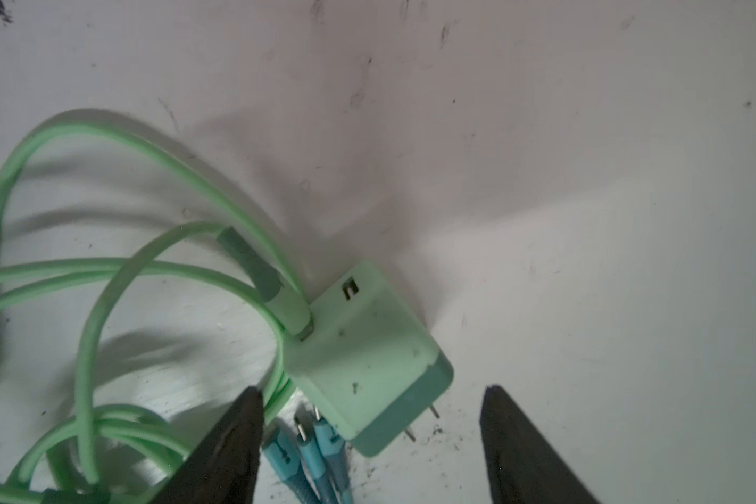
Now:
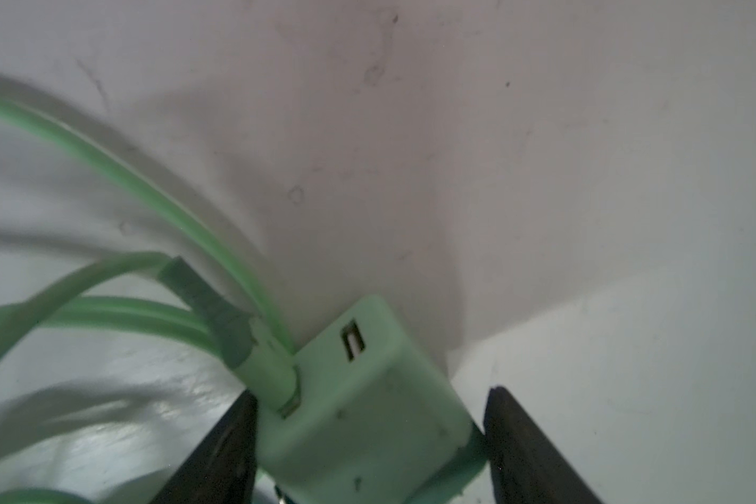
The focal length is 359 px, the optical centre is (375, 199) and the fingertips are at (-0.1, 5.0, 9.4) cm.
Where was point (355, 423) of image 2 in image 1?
[352, 340]
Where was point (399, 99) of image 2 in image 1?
[375, 115]
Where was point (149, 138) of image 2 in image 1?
[204, 149]
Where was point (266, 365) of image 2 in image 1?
[289, 303]
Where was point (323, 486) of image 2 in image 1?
[331, 388]
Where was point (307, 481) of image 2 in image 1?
[320, 384]
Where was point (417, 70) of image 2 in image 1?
[387, 94]
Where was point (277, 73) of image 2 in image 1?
[289, 101]
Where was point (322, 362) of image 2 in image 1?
[328, 305]
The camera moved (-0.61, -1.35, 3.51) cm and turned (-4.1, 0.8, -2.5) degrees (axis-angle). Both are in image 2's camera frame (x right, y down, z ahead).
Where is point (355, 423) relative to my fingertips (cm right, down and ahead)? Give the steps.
Match in image 1: (352, 340)
Lens distortion: small
With the camera's turn undone = (352, 340) rotated by (4.1, -0.8, 2.5) degrees = (342, 310)
Parallax in y = 310 - 423 = -113 px
Pixels from centre = 310 - 199 = 111 px
Depth = (focal length * move down - pixels from centre * move ahead) / parallax = (359 * (-1.35) - 111 * 3.51) / (-113) = (-484.65 - 389.61) / (-113) = -874.26 / (-113) = 7.7 cm
Right of the camera ~ -0.4 cm
Down from the camera ~ 4.5 cm
From the fingertips = (right, down, depth) - fingertips = (-0.4, 4.5, 7.7) - (-0.1, 5.0, 9.4) = (-0.3, -0.5, -1.7) cm
Between the fingers? maybe
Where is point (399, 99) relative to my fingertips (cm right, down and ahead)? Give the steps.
Match in image 1: (375, 115)
Lens distortion: small
With the camera's turn undone = (375, 115) rotated by (4.1, -0.8, 2.5) degrees = (374, 87)
Parallax in x = 374 - 399 = -25 px
Pixels from centre = 374 - 375 = -1 px
Depth = (focal length * move right - pixels from centre * move ahead) / parallax = (359 * (-0.61) - (-1) * 3.51) / (-25) = (-218.99 - (-3.51)) / (-25) = -215.48 / (-25) = 8.6 cm
Right of the camera = (x - centre x) * depth / focal length = (399 - 375) * 8.6 / 359 = 0.6 cm
Down from the camera = (y - centre y) * depth / focal length = (99 - 199) * 8.6 / 359 = -2.4 cm
From the fingertips = (right, down, depth) - fingertips = (0.6, -2.4, 8.6) - (-0.1, 5.0, 9.4) = (0.7, -7.4, -0.8) cm
Between the fingers? no
